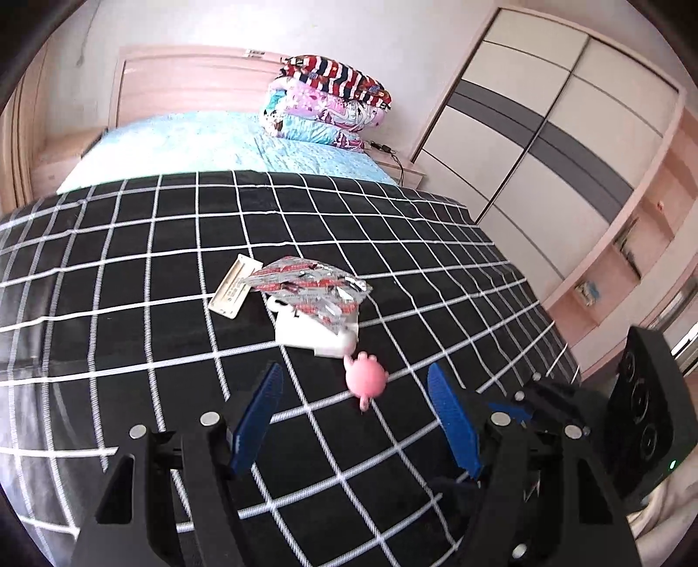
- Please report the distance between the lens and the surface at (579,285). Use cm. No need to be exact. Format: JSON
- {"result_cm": 144}
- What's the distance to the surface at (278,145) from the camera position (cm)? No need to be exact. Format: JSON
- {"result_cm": 111}
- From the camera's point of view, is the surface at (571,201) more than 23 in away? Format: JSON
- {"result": true}
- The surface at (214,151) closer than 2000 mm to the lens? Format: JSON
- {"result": true}
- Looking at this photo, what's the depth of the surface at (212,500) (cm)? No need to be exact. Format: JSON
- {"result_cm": 4}
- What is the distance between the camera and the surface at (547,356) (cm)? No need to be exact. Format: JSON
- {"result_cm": 33}
